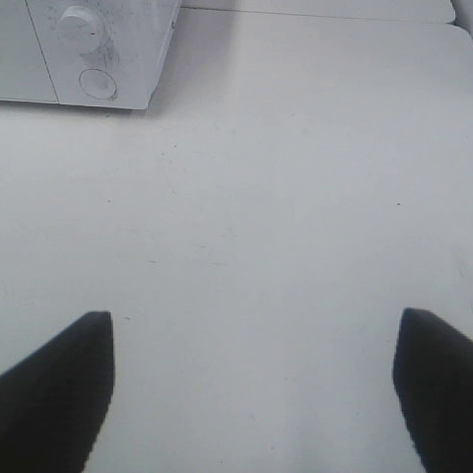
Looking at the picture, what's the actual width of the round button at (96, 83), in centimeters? 4 centimeters
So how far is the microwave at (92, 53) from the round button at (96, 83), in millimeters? 35 millimeters
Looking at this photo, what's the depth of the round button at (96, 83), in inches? 19 inches
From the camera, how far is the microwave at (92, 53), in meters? 0.47 meters
